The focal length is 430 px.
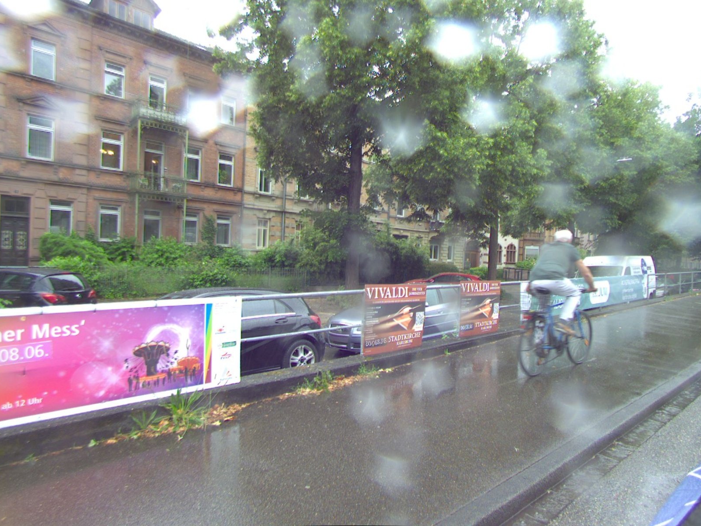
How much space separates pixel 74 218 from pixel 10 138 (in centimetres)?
413

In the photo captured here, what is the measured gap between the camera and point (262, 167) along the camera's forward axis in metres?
17.6

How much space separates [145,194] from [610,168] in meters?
27.6

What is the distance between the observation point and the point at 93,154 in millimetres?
21956

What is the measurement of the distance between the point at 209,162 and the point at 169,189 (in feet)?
9.35

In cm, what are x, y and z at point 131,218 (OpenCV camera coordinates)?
(-1169, -228, 2324)

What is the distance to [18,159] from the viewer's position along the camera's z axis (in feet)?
65.2

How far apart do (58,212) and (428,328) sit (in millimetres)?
20762

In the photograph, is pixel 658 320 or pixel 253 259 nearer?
pixel 658 320

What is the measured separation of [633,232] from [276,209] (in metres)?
29.6

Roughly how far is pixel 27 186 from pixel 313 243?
1355 cm

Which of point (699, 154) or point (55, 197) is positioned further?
point (699, 154)

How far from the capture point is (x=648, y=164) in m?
27.0

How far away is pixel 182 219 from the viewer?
25.2m

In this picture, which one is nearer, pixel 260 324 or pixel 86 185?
pixel 260 324

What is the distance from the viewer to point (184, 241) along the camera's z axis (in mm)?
25399

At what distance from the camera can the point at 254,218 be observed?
92.1 ft

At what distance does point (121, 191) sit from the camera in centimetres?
2285

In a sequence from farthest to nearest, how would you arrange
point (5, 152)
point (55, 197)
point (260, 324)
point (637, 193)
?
point (637, 193)
point (55, 197)
point (5, 152)
point (260, 324)

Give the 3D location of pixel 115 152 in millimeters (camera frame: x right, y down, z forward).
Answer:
(-14782, -6669, 27344)

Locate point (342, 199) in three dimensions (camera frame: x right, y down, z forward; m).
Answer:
(-0.31, -2.47, 17.47)

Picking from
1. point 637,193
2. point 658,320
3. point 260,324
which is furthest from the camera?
point 637,193

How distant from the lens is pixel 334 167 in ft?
54.4
